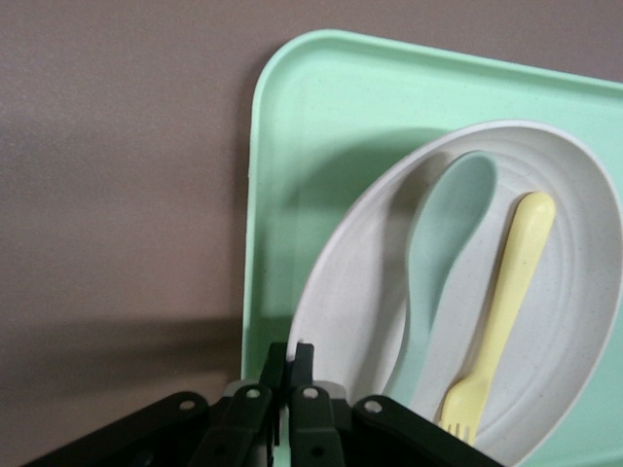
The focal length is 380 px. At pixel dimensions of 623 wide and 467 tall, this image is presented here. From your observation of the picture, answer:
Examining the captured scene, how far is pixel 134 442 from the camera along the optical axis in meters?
0.096

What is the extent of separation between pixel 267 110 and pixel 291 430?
0.120 meters

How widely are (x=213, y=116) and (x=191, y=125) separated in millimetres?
10

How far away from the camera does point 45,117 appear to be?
0.141 metres

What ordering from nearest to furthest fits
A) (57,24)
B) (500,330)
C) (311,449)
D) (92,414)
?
(311,449)
(57,24)
(92,414)
(500,330)

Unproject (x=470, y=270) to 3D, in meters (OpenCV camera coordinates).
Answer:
(0.078, 0.017, 0.188)

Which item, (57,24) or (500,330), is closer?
(57,24)

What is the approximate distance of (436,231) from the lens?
0.157m

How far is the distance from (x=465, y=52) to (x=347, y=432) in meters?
0.177

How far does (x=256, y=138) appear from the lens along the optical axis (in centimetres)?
15.1

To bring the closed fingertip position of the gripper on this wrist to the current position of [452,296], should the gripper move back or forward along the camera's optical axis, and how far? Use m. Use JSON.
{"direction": "forward", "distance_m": 0.025}

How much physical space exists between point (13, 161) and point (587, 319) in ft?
0.935

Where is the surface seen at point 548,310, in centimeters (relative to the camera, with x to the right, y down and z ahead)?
(13.2, 4.1, 21.1)

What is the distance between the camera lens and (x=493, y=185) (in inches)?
6.15

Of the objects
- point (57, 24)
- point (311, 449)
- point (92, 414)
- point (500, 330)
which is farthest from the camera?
point (500, 330)

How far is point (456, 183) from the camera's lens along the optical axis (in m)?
0.150

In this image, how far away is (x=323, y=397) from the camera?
0.118 meters

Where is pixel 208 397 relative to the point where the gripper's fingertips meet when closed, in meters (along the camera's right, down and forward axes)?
(-0.041, 0.016, 0.019)

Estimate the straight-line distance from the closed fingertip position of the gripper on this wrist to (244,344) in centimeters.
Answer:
2.6

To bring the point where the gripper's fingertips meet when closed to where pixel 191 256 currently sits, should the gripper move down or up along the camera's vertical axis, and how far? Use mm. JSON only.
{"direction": "up", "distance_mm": 54}

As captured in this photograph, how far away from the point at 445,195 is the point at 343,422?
93 mm

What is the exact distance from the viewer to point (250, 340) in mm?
176

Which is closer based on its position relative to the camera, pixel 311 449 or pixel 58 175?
pixel 311 449

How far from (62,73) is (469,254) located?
0.189 meters

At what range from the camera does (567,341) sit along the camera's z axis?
21.5 cm

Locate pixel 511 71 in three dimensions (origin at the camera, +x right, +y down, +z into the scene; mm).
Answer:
(95, -80, 179)
